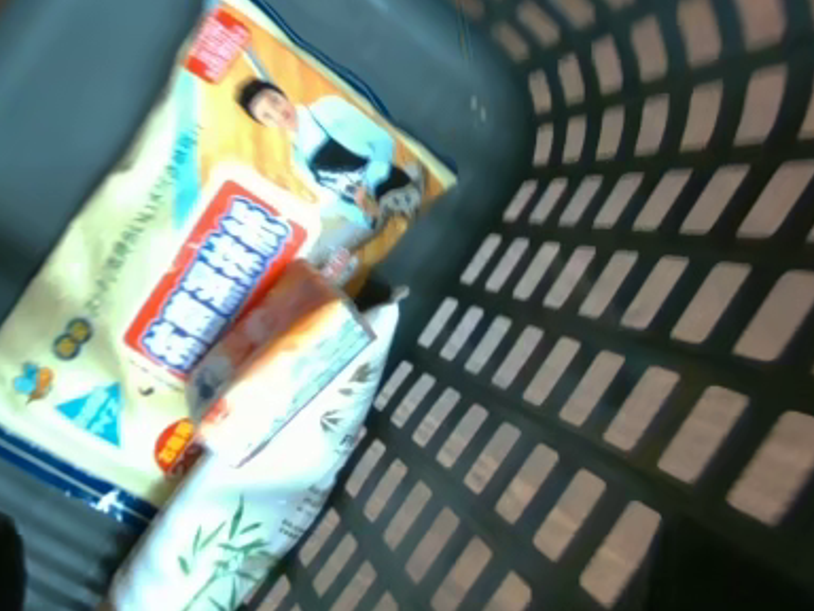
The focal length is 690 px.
> would 9.4 cm of forward travel leave the gripper short of the packet near (270, 177)
Write 1 for yes and 0 for no.
1
> My fingers vs the packet near (270, 177): how far apart, left to right? Reply in plain English.
My estimate is 2.1 cm to the left.
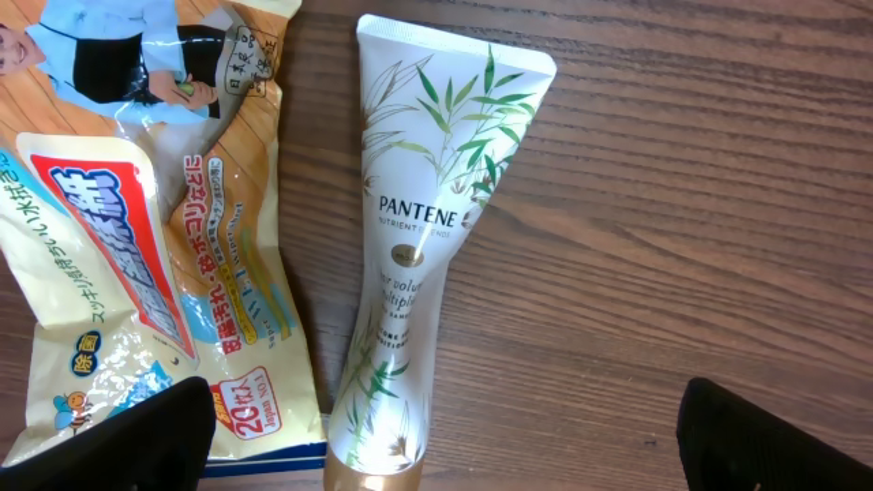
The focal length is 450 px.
> would 3.5 cm of forward travel leave the gripper short of the packet near (141, 94)
Write 1 for yes and 0 for no.
1
> My fingers vs the packet near (141, 94): how far apart, left to right? Reply in plain English.
My estimate is 9.3 cm to the left.
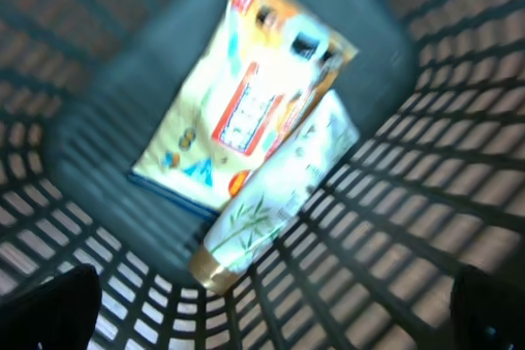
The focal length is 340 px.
> would 10 cm of forward travel leave the gripper short of the packet near (274, 59)
Write 1 for yes and 0 for no.
1
> My fingers vs the packet near (274, 59): how far apart, left to right? Reply in plain English.
My estimate is 0.4 cm to the right.
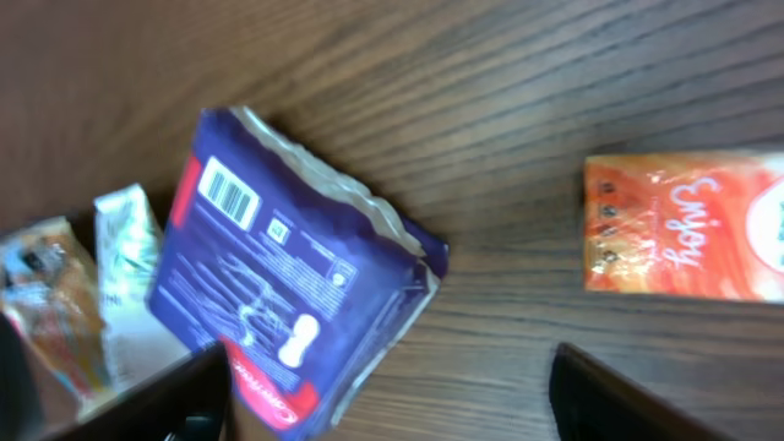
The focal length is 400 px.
> would 10 cm of forward travel leave the gripper short of the packet near (684, 208)
Write 1 for yes and 0 for no.
0
> My fingers vs the packet near (684, 208): how far apart, left to right? Reply in plain English.
My estimate is 9.9 cm to the right.
